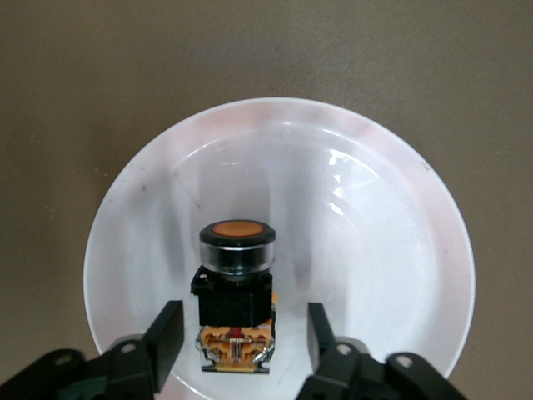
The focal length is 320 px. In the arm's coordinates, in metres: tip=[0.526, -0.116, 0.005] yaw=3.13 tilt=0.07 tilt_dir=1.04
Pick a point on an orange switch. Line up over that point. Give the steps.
Orange switch: pixel (236, 287)
Spot straight below the gripper: (247, 318)
Error right in the image ≈ -0.002 m
Error up in the image ≈ 0.024 m
Image right, in the arm's axes = (cos(yaw), sin(yaw)) = (cos(3.13), sin(3.13)) = (-1.000, 0.012)
Image up, in the arm's axes = (-sin(yaw), cos(yaw)) = (-0.012, -1.000)
Move = error right · image right + error up · image up = -0.002 · (-1.000, 0.012) + 0.024 · (-0.012, -1.000) = (0.002, -0.024) m
Target = tip + move = (0.526, -0.116) + (0.002, -0.024) = (0.528, -0.140) m
Length of the move = √(0.002² + (-0.024)²) = 0.024 m
Lined up already (within 0.02 m)? 0.024 ≥ 0.02, so no
